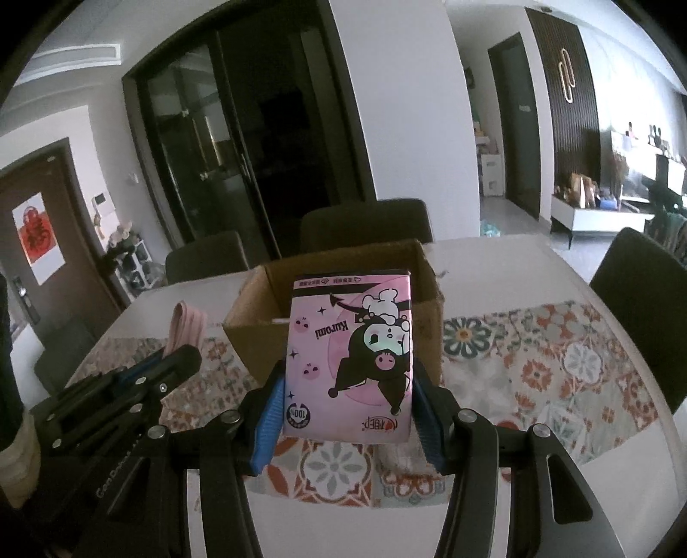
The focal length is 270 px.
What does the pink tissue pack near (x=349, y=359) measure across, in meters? ~0.050 meters.
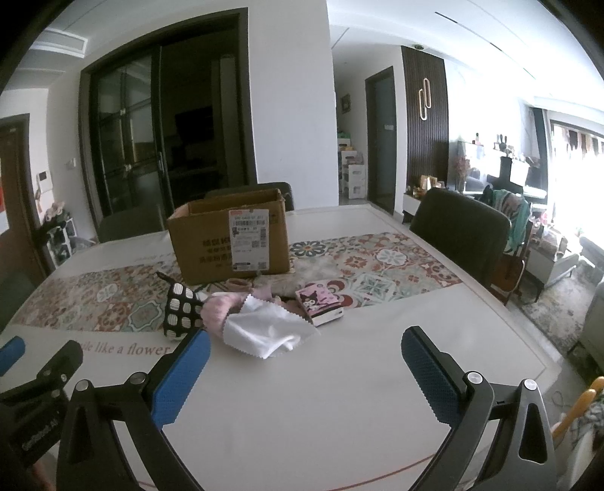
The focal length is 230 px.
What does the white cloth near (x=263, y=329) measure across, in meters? ~0.102 meters.
